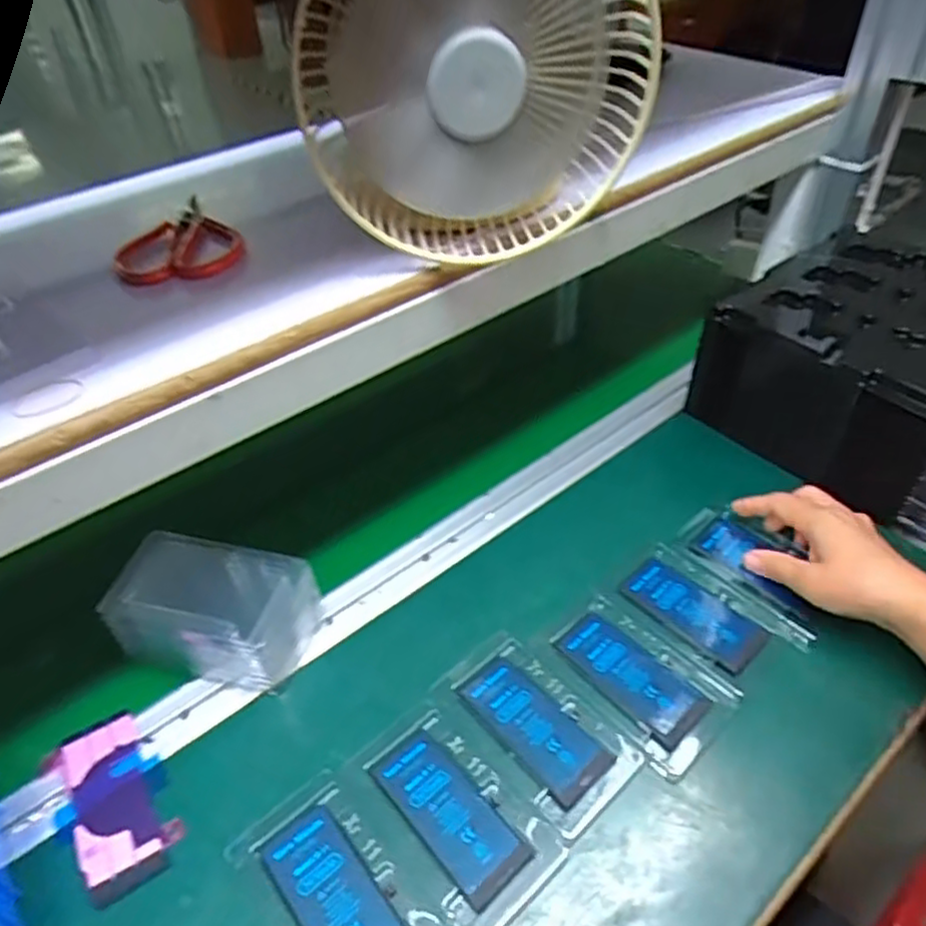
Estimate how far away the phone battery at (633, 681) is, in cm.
47.8
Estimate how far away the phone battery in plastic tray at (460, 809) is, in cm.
41.5
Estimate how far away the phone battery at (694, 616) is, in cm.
51.4
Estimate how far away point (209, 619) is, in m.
0.468
